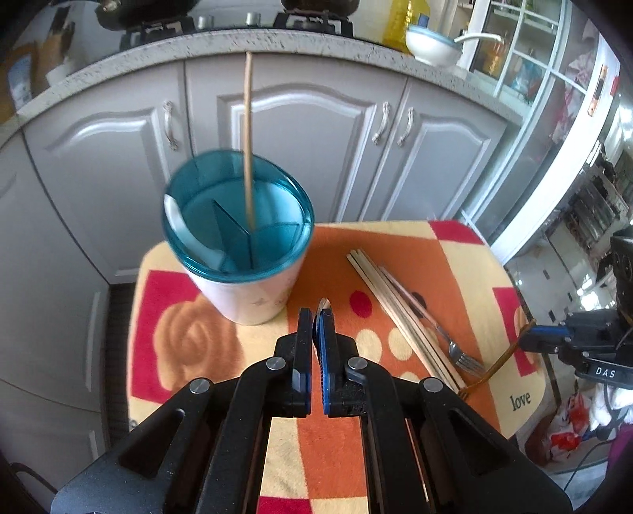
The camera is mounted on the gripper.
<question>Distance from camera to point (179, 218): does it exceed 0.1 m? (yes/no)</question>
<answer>Yes.</answer>
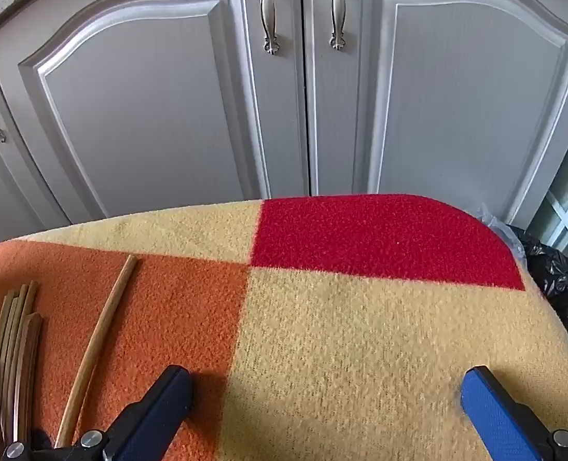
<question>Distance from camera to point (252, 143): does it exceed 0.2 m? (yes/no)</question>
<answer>Yes.</answer>
